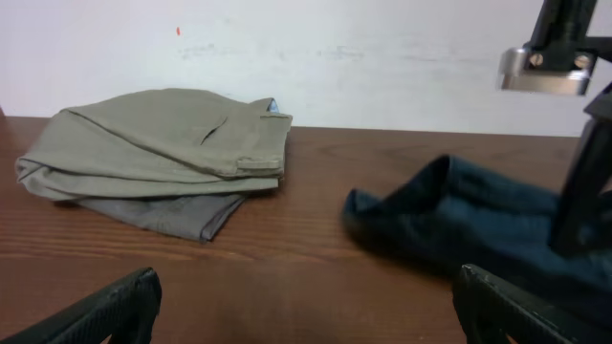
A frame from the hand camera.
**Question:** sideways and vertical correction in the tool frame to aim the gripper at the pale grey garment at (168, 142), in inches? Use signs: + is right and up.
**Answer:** (-6.8, -2.5)

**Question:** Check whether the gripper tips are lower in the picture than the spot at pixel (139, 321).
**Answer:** no

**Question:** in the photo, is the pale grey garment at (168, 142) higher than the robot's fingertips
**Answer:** yes

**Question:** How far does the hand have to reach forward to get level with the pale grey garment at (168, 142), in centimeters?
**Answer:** 29.0

